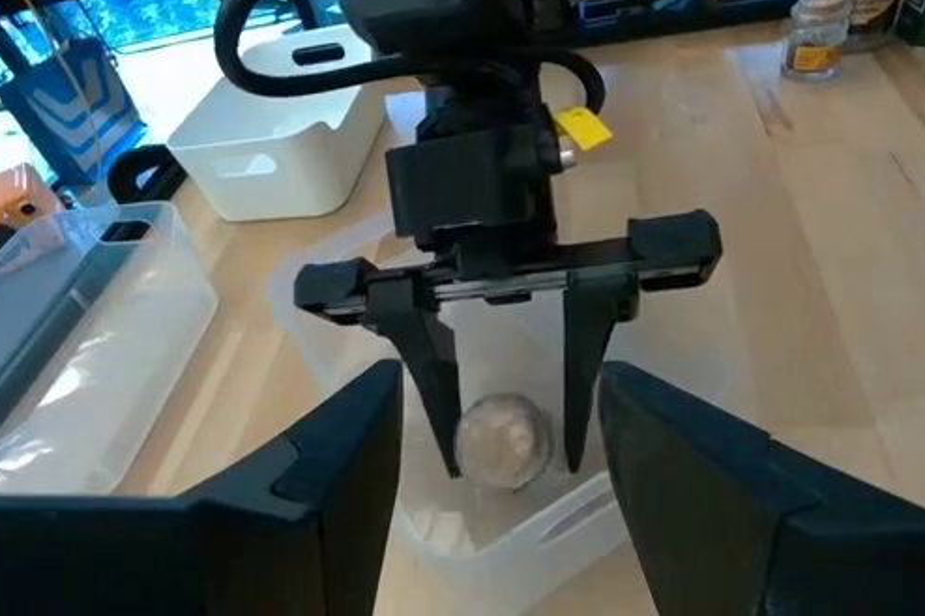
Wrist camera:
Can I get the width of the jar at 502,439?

3.8 centimetres

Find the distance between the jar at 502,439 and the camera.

23.7 centimetres

